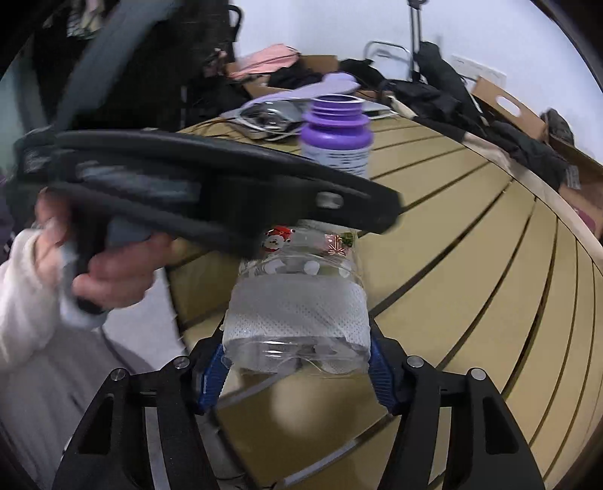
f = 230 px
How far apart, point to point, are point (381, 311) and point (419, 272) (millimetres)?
48 millimetres
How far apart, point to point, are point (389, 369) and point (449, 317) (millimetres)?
95 millimetres
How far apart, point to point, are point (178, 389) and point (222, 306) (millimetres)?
93 millimetres
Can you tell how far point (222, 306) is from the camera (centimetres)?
Close to 15.2 centimetres.
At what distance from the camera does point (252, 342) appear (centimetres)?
8.0 centimetres from the camera.
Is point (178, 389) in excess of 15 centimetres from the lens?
No.
